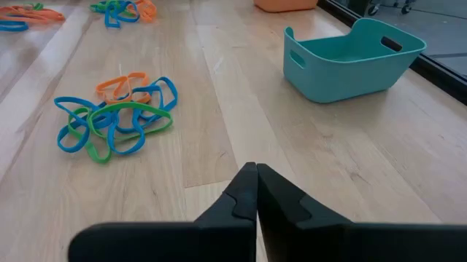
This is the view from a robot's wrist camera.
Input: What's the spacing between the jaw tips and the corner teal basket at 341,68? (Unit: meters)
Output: 0.176
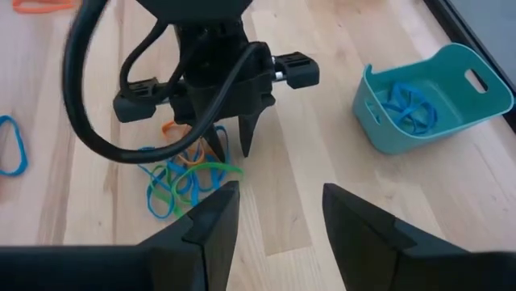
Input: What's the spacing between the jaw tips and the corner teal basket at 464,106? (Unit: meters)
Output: 0.338
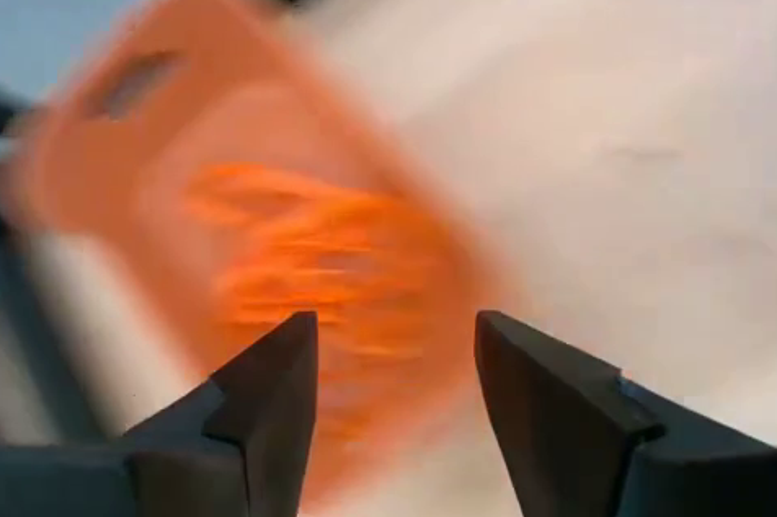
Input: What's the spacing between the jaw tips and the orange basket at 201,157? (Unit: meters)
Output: 0.141
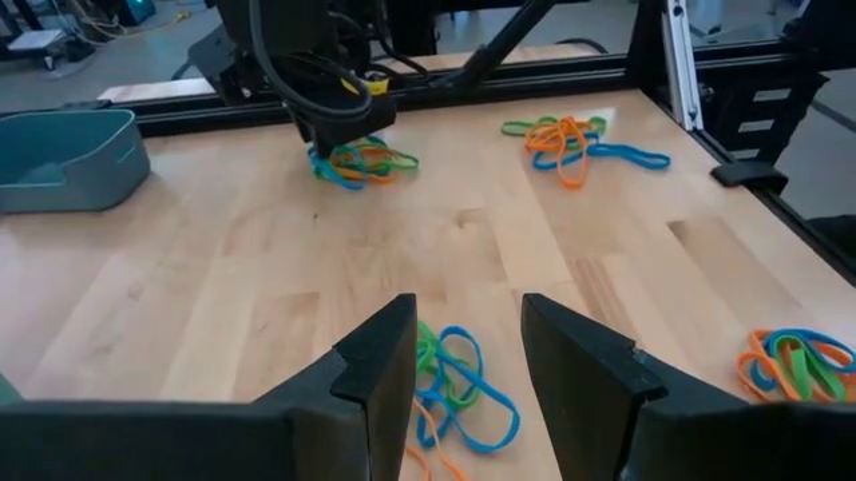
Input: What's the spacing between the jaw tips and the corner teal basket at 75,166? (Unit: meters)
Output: 0.430
